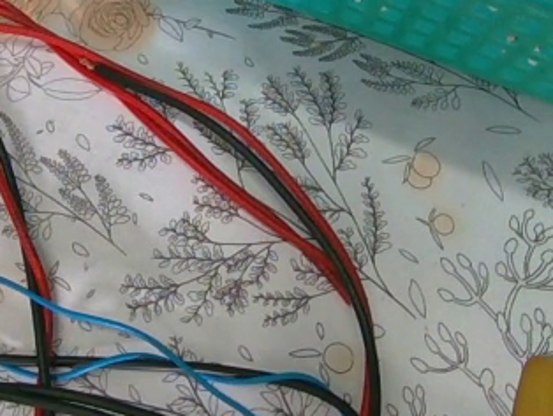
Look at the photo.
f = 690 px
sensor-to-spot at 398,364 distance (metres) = 0.219
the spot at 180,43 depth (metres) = 0.240
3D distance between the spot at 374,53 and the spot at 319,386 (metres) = 0.114
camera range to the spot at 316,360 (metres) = 0.217
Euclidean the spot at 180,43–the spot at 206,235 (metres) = 0.070
